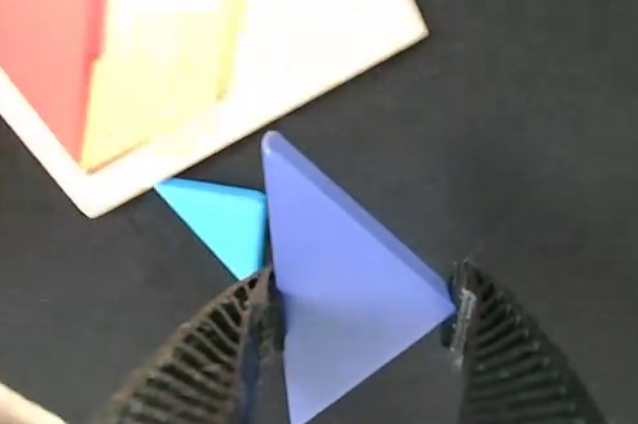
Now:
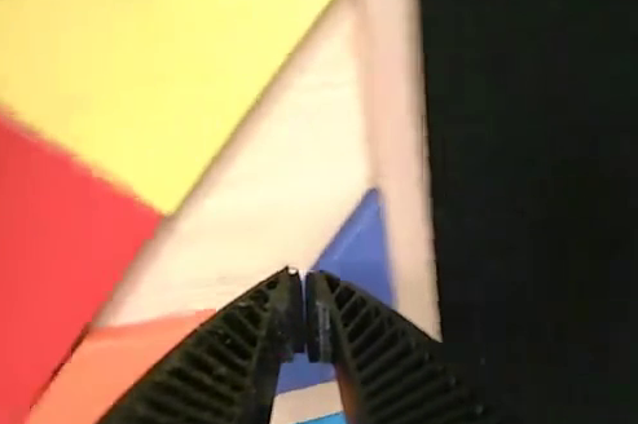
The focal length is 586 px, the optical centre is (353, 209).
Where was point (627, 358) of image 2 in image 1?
[528, 189]
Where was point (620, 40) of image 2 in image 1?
out of view
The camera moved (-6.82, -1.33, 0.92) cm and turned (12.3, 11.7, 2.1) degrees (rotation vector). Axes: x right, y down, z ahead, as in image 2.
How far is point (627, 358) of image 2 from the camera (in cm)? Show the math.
Match in image 1: (528, 189)
Lens distortion: small
With the camera's turn undone = (528, 189) rotated by (-12.3, -11.7, -2.1) degrees = (406, 311)
Disparity in x = 406 - 627 = -221 px
Pixels from centre = 406 - 353 = 53 px
Depth = (focal length * move right - pixels from centre * move ahead) / disparity = (586 * (-6.82) - 53 * 0.92) / (-221) = (-3996.52 - 48.76) / (-221) = -4045.28 / (-221) = 18.3 cm
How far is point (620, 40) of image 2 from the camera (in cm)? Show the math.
Match in image 1: out of view, so can't triangulate
Estimated depth ~ 15.6 cm
